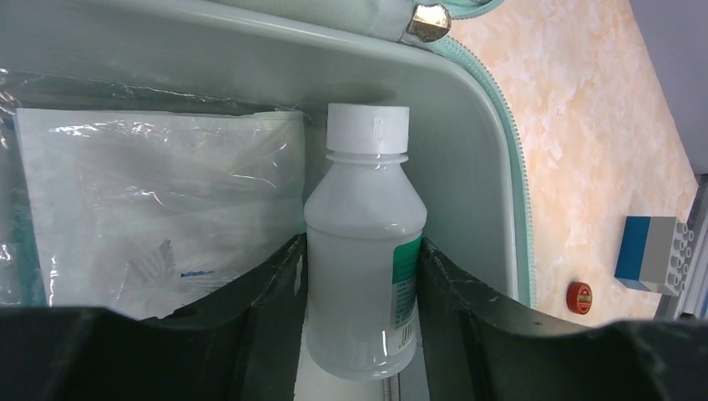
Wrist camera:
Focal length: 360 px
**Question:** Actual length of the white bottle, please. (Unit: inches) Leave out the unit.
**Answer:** 3.8

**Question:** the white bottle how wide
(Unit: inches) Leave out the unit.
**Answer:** 1.5

